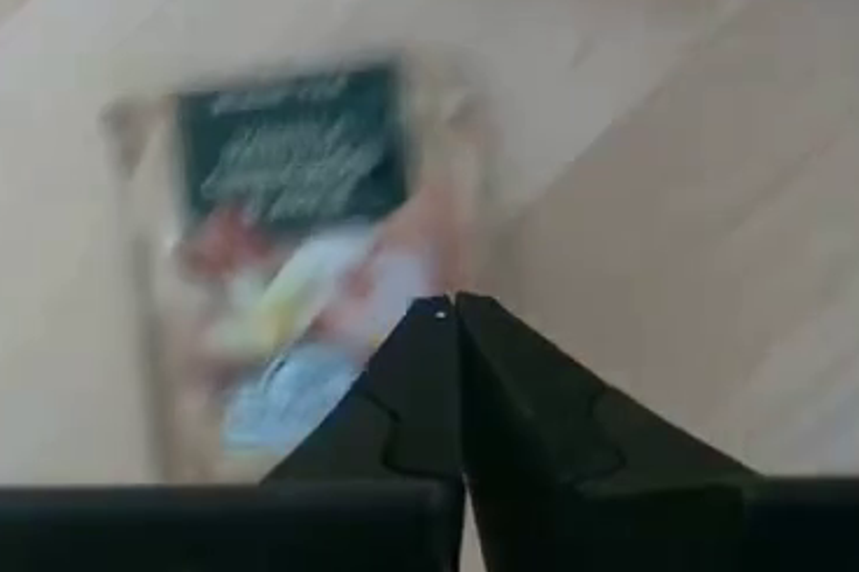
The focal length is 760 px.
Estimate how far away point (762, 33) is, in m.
0.13
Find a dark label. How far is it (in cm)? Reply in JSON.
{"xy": [292, 141], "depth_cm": 13.5}
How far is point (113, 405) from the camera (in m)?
0.14
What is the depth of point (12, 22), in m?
0.14
